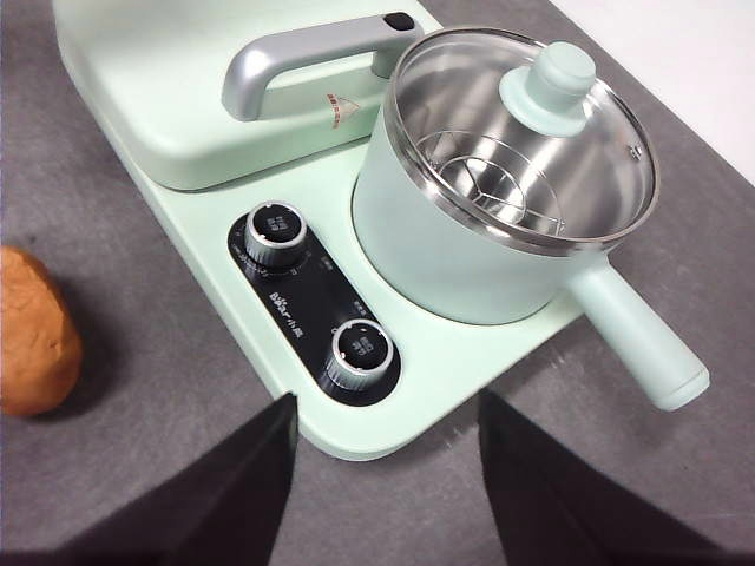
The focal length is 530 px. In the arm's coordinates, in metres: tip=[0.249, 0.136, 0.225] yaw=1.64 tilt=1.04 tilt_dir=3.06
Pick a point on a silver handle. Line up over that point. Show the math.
Silver handle: at (274, 53)
Going straight down, the gripper lands at: (286, 562)
Error right in the picture ≈ -0.050 m
Error up in the picture ≈ 0.226 m
Picture right, in the arm's axes = (cos(yaw), sin(yaw)) = (cos(1.64), sin(1.64)) = (-0.069, 0.998)
Picture up, in the arm's axes = (-sin(yaw), cos(yaw)) = (-0.998, -0.069)
Move = error right · picture right + error up · picture up = -0.050 · (-0.069, 0.998) + 0.226 · (-0.998, -0.069) = (-0.222, -0.065) m
Target = tip + move = (0.249, 0.136) + (-0.222, -0.065) = (0.027, 0.071) m
Length of the move = √((-0.222)² + (-0.065)²) = 0.231 m
Lined up to begin with (within 0.02 m)? 0.231 ≥ 0.02, so no
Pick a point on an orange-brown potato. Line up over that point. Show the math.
Orange-brown potato: at (43, 353)
Going straight down, the gripper lands at: (286, 562)
Error right in the picture ≈ -0.132 m
Error up in the picture ≈ 0.076 m
Picture right, in the arm's axes = (cos(yaw), sin(yaw)) = (cos(1.64), sin(1.64)) = (-0.069, 0.998)
Picture up, in the arm's axes = (-sin(yaw), cos(yaw)) = (-0.998, -0.069)
Move = error right · picture right + error up · picture up = -0.132 · (-0.069, 0.998) + 0.076 · (-0.998, -0.069) = (-0.067, -0.137) m
Target = tip + move = (0.249, 0.136) + (-0.067, -0.137) = (0.182, -0.001) m
Length of the move = √((-0.067)² + (-0.137)²) = 0.153 m
Lined up to begin with (within 0.02 m)? 0.153 ≥ 0.02, so no
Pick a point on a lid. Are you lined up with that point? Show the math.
Lid: at (463, 112)
Going straight down, the gripper lands at: (286, 562)
Error right in the picture ≈ 0.070 m
Error up in the picture ≈ 0.247 m
Picture right, in the arm's axes = (cos(yaw), sin(yaw)) = (cos(1.64), sin(1.64)) = (-0.069, 0.998)
Picture up, in the arm's axes = (-sin(yaw), cos(yaw)) = (-0.998, -0.069)
Move = error right · picture right + error up · picture up = 0.070 · (-0.069, 0.998) + 0.247 · (-0.998, -0.069) = (-0.251, 0.053) m
Target = tip + move = (0.249, 0.136) + (-0.251, 0.053) = (-0.002, 0.189) m
Length of the move = √((-0.251)² + 0.053²) = 0.257 m
Lined up (within 0.02 m)? 0.257 ≥ 0.02, so no
